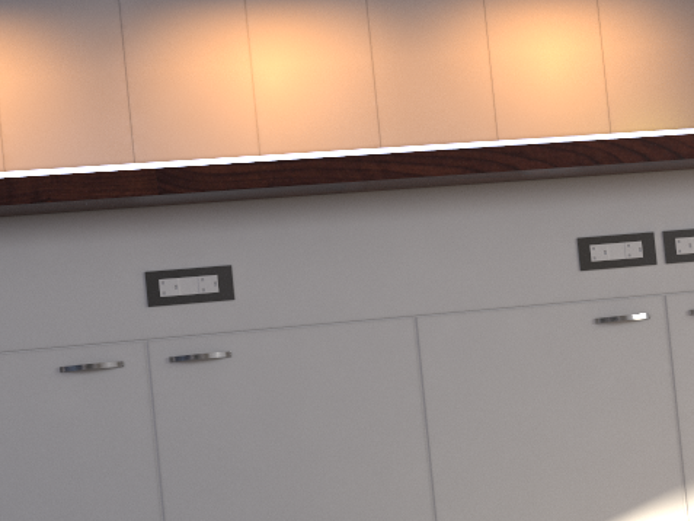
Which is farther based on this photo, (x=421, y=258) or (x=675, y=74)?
(x=675, y=74)

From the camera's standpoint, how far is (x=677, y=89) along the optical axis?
5.44 meters

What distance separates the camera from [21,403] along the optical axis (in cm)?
247

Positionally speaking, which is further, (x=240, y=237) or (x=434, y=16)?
(x=434, y=16)

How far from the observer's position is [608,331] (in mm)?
2569

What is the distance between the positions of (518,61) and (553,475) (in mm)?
3145

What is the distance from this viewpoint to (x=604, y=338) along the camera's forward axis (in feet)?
8.43

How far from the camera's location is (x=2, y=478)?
2.45 metres

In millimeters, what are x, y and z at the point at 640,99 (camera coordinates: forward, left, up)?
(5417, -1238, 680)

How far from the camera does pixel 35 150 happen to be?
520 centimetres

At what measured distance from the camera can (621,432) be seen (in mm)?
2546

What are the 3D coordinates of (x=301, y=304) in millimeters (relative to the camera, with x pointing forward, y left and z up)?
(2530, 86, -87)

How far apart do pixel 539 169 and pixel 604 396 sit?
0.48 metres

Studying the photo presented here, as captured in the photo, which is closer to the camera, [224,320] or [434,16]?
[224,320]

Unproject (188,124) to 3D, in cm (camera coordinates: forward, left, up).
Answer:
(525, 62, 53)

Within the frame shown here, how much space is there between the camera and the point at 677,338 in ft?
8.46

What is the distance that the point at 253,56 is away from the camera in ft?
17.4

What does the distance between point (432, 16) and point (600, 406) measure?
3.12 metres

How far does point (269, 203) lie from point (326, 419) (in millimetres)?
435

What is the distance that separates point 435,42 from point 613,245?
9.58 ft

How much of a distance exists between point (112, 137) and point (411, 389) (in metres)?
2.98
